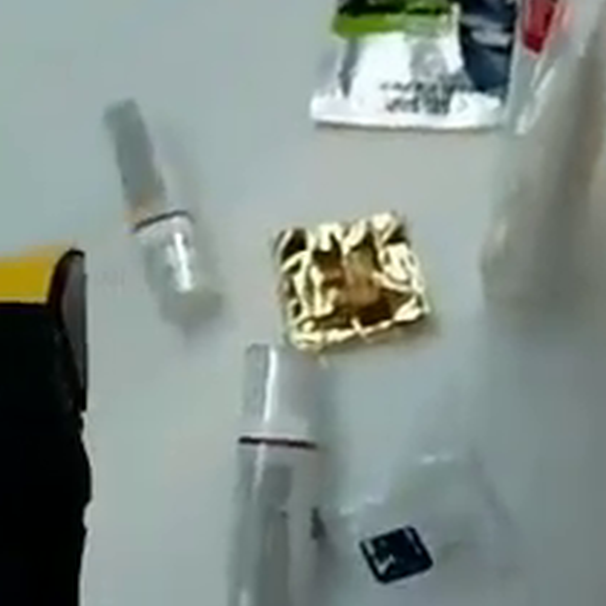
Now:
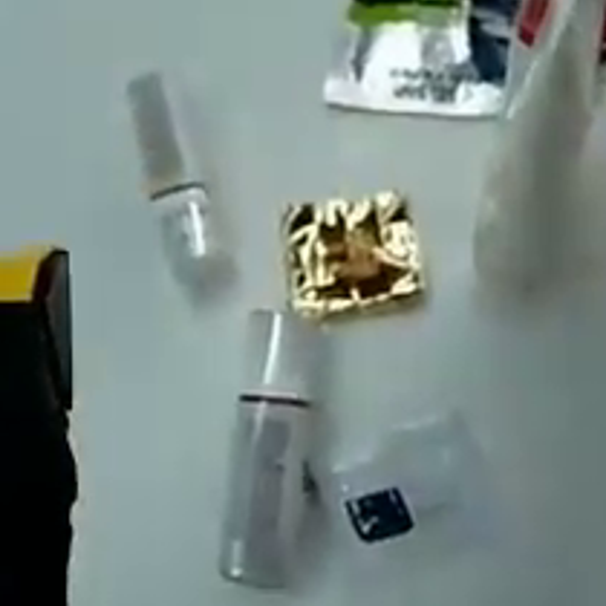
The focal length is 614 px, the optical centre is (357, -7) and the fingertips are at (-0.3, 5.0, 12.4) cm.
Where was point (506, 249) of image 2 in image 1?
[523, 270]
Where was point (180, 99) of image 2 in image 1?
[159, 126]
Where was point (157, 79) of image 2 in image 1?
[134, 106]
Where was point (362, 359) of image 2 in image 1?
[367, 392]
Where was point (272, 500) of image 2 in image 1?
[279, 549]
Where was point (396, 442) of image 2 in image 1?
[410, 479]
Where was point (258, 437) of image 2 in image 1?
[259, 483]
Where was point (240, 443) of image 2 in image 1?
[242, 489]
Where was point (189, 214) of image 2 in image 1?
[173, 245]
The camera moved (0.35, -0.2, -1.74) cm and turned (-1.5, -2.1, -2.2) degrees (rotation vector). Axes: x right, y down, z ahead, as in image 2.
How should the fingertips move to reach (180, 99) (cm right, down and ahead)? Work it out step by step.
In image 1: (159, 126)
Lens distortion: too large to triangulate
Depth by eye ≈ 31.9 cm
Right of the camera ≈ -9.6 cm
Down from the camera ≈ 5.7 cm
Offset = (right, down, depth) - fingertips = (-9.6, 5.7, 31.9) - (-0.3, 5.0, 12.4) = (-9.3, 0.7, 19.5) cm
Between the fingers? no
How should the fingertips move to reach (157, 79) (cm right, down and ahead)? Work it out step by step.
In image 1: (134, 106)
Lens distortion: too large to triangulate
Depth by eye ≈ 32.6 cm
Right of the camera ≈ -11.1 cm
Down from the camera ≈ 4.8 cm
Offset = (right, down, depth) - fingertips = (-11.1, 4.8, 32.6) - (-0.3, 5.0, 12.4) = (-10.8, -0.2, 20.2) cm
Between the fingers? no
